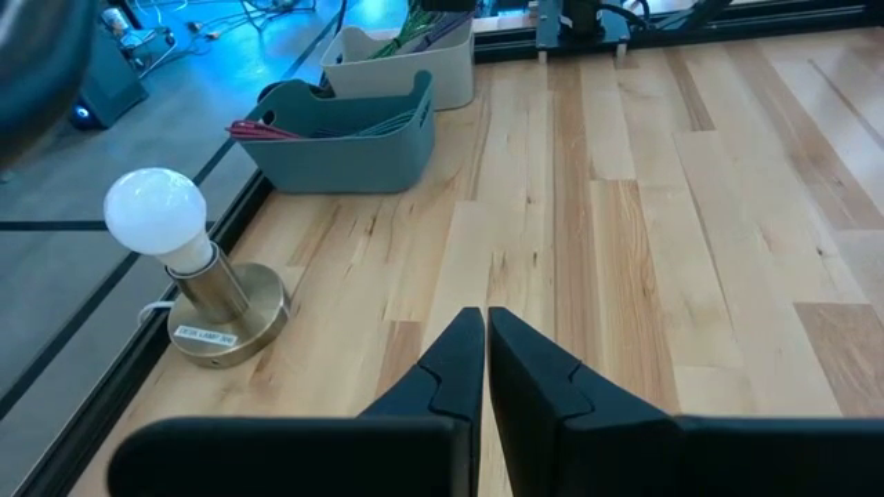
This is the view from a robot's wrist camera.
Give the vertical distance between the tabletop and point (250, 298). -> It's 1.9 cm up.
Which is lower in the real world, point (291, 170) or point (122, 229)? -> It's point (291, 170).
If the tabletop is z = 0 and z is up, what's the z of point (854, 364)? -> Its height is 0.0 cm.
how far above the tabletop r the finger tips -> The drop is 20.1 cm.
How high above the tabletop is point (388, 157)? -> It's 5.2 cm up.
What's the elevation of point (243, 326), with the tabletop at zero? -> Its height is 1.8 cm.
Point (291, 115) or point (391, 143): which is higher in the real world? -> Point (391, 143) is higher.
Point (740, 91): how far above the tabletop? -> It's 0.0 cm up.
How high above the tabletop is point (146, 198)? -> It's 14.7 cm up.
